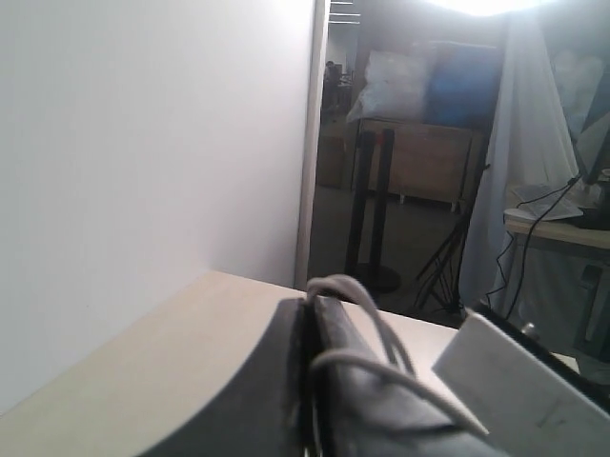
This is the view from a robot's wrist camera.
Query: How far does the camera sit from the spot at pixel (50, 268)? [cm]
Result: 60.4 centimetres
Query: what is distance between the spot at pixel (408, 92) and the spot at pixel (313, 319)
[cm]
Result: 362.2 centimetres
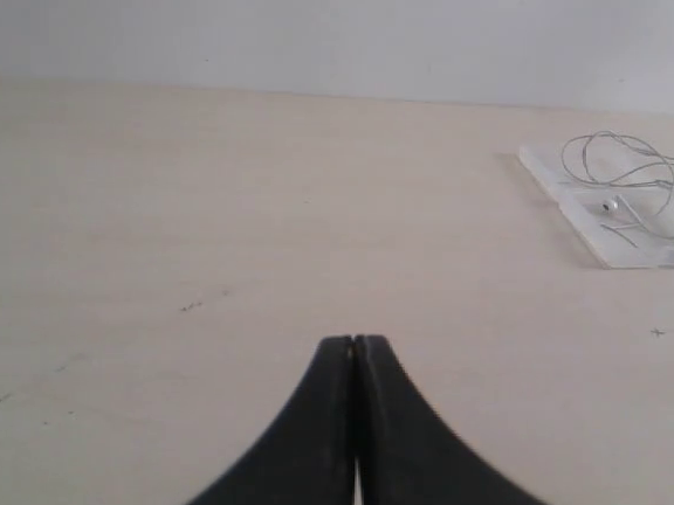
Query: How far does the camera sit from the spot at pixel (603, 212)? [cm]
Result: 52.4 centimetres
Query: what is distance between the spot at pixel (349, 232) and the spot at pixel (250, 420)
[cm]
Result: 18.7 centimetres
